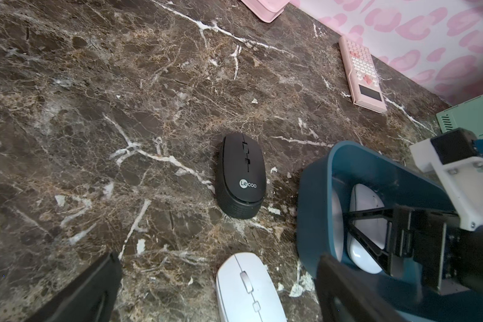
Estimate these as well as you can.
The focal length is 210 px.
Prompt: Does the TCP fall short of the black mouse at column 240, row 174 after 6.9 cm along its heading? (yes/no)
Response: Yes.

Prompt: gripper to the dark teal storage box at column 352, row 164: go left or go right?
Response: right

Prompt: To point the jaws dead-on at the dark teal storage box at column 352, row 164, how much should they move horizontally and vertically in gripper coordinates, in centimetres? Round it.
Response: right 19 / down 6

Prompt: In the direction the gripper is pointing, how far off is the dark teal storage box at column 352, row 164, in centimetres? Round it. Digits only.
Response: 18

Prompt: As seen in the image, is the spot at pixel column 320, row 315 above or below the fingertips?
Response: Below.

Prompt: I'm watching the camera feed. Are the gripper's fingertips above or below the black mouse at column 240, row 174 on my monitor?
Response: Below.

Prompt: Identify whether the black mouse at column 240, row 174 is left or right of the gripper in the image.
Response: right

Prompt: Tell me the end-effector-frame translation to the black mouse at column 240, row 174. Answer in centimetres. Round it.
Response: right 3 / down 4 / forward 13

